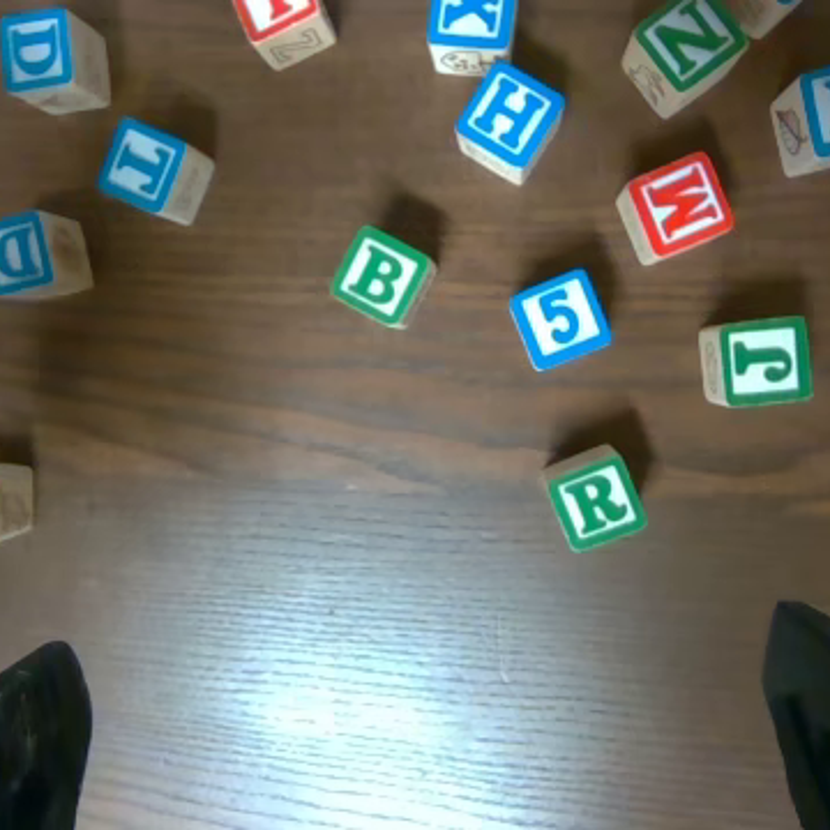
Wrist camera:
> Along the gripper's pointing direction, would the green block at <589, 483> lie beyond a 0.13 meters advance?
yep
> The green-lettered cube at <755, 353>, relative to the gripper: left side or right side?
right
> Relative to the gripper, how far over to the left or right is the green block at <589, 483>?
right: 0.070 meters
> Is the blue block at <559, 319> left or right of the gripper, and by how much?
right: 0.057 meters
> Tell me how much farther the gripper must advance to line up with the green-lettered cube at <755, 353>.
approximately 0.183 meters
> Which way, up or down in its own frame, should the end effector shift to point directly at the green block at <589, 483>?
down
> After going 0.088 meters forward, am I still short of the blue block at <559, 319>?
yep
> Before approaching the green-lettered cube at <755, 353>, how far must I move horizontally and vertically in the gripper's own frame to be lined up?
right: 0.127 meters, then down: 0.022 meters
